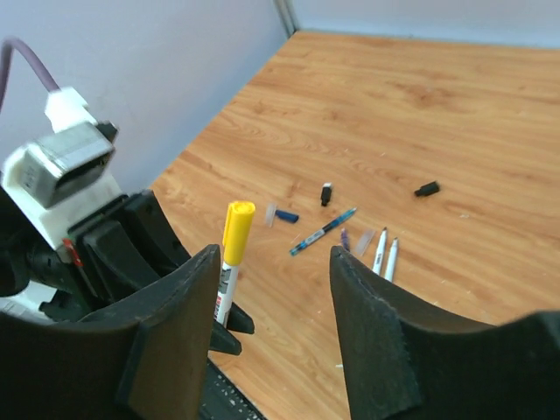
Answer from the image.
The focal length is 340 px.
In terms of distance to the camera, between point [427, 122] and point [414, 399] the larger belongs to point [427, 122].
A string stretched from point [355, 314] to point [414, 399] would measure 0.039 metres.
When point [154, 146] and point [286, 172] are compared by distance to the camera, the closer is point [286, 172].
The photo places point [450, 400] at a depth of 0.055 metres.
Looking through the camera, point [355, 314] is about 0.104 metres away.
